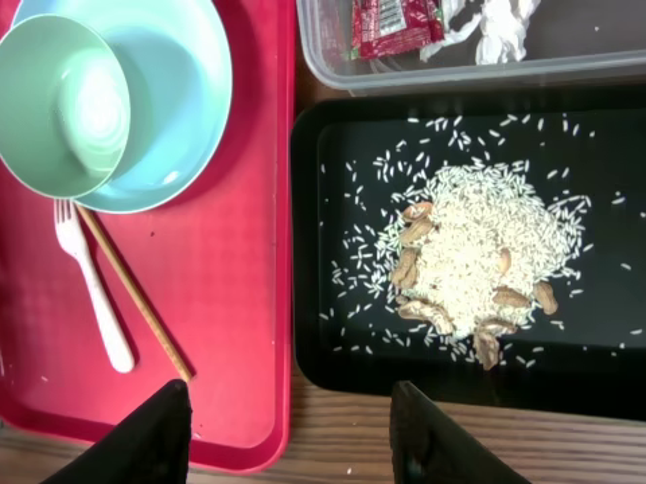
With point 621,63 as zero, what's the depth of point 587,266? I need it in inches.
4.2 inches.
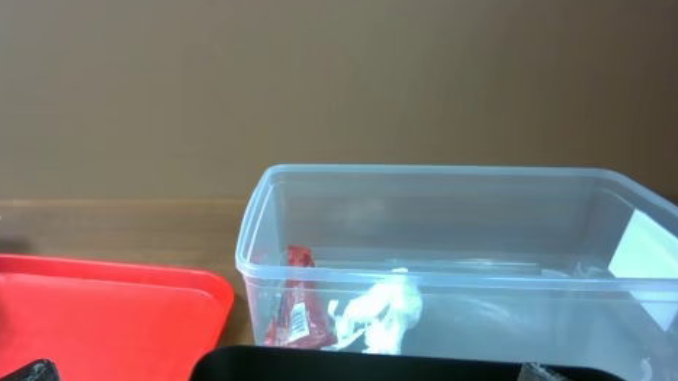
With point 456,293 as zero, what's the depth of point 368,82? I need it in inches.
11.9 inches.
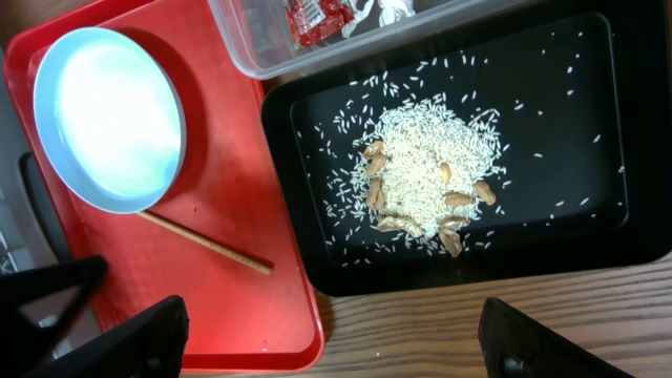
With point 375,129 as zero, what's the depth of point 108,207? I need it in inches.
2.9 inches.
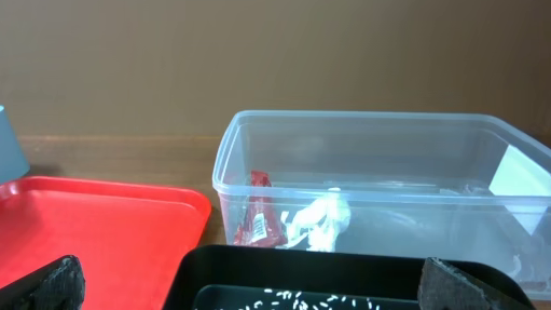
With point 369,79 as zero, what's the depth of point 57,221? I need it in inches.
-7.8 inches.
